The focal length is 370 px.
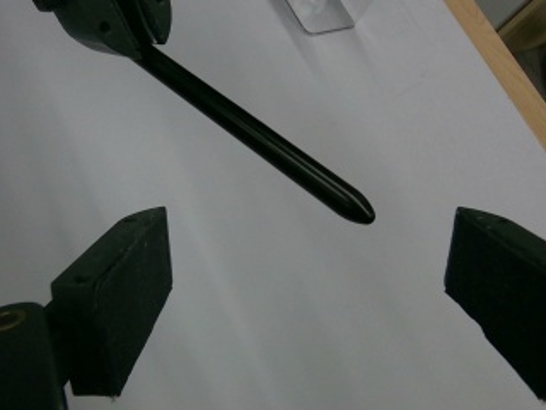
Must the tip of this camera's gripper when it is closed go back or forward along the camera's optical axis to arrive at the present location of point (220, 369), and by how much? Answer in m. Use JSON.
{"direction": "forward", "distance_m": 0.087}

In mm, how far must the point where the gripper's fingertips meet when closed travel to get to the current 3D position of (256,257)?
120

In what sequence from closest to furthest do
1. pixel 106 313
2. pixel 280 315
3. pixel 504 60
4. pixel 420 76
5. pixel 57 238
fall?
pixel 106 313
pixel 57 238
pixel 280 315
pixel 420 76
pixel 504 60

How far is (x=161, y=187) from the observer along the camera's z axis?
223mm

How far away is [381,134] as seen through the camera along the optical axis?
29.9cm

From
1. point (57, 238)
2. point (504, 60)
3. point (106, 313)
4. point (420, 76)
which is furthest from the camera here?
point (504, 60)

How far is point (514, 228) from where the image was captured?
8.3 centimetres

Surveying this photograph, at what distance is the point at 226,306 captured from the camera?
0.694 feet

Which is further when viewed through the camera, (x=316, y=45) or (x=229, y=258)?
(x=316, y=45)

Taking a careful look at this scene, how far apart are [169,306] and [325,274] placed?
9.8 cm

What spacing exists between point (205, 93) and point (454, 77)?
1.100 feet

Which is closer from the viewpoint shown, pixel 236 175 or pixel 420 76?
pixel 236 175

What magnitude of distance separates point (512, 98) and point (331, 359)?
37.3 centimetres

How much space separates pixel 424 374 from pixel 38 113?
286mm

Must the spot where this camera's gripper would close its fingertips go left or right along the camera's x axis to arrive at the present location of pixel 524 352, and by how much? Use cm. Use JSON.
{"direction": "right", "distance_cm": 4.0}

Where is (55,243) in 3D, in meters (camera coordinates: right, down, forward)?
(-0.114, 0.020, 0.194)

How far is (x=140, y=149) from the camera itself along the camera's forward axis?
0.746 ft

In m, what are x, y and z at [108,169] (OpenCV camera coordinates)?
(-0.096, -0.020, 0.216)

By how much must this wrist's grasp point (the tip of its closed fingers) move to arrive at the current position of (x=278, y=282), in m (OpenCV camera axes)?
(-0.006, 0.039, 0.115)

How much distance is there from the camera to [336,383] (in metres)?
0.22

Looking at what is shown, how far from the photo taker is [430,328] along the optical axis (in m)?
0.25

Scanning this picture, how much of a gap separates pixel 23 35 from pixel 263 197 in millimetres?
180

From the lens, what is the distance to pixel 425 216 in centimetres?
28.5

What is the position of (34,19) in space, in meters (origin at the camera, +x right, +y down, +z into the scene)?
(-0.151, -0.118, 0.234)

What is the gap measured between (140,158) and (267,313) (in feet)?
0.40

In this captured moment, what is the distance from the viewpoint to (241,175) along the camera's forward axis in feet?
0.80

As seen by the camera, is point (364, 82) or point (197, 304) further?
point (364, 82)
